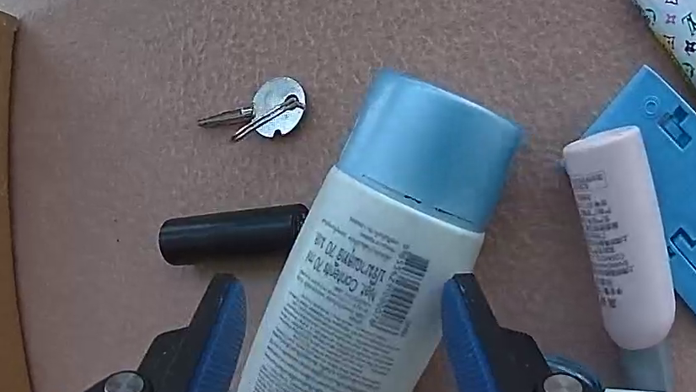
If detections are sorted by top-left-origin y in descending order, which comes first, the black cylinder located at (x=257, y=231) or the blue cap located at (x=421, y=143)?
the black cylinder
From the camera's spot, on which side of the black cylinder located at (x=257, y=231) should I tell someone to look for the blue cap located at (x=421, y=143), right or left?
right
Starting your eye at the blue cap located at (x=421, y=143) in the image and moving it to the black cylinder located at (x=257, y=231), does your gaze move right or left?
left
